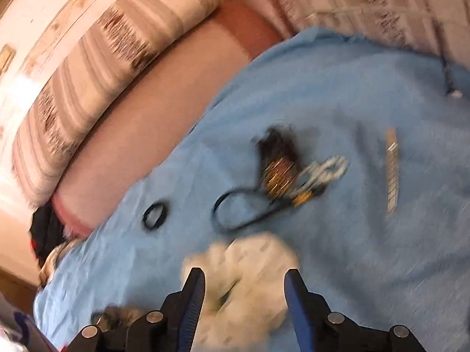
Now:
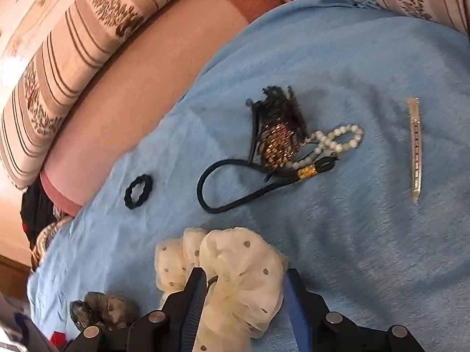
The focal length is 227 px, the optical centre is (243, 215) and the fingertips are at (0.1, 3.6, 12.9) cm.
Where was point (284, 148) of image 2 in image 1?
[284, 179]
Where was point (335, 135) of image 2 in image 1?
[326, 166]
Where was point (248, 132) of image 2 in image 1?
[255, 164]
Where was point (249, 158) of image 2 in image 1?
[256, 187]
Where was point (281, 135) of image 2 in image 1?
[282, 169]
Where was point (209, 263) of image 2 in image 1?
[226, 270]
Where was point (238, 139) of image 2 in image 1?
[246, 170]
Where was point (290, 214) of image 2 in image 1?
[290, 232]
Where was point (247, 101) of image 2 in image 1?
[253, 138]
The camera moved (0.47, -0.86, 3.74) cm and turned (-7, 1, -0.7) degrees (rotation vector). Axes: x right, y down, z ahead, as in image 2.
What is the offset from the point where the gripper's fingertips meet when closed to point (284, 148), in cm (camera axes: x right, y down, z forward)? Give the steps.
Same point in image 1: (284, 179)
Lens distortion: small
Corrected for the turn = (284, 179) rotated by (7, -1, 0.7) degrees = (282, 151)
Shift in y = 151 - 148 = 3 px, too small to triangulate
Estimated depth ~ 16.8 cm
Right of the camera ~ 3.2 cm
Down from the camera ~ -5.2 cm
From the fingertips = (right, down, depth) - fingertips = (3.2, -5.2, 16.8) - (0.1, 3.6, 12.9) = (3.1, -8.8, 3.9) cm
Between the fingers? no
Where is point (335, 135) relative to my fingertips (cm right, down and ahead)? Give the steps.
Same point in image 1: (326, 166)
Lens distortion: too large to triangulate
Estimated depth ~ 15.8 cm
Right of the camera ~ 7.1 cm
Down from the camera ~ -6.2 cm
From the fingertips = (right, down, depth) - fingertips = (7.1, -6.2, 15.8) - (0.1, 3.6, 12.9) = (7.0, -9.8, 2.9) cm
Between the fingers? no
